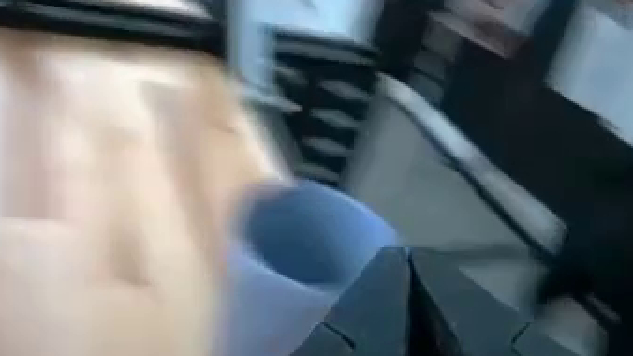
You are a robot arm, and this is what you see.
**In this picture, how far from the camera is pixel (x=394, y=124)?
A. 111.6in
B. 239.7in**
A

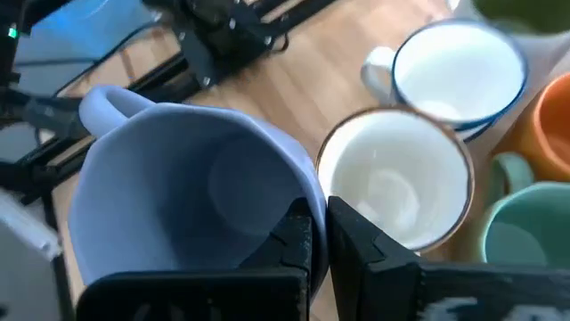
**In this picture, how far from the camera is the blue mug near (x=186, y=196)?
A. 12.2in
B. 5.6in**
B

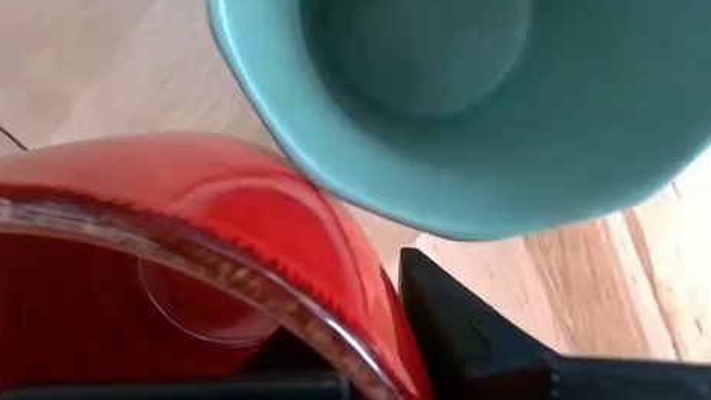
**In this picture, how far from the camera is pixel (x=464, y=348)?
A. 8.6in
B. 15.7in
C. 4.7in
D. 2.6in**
D

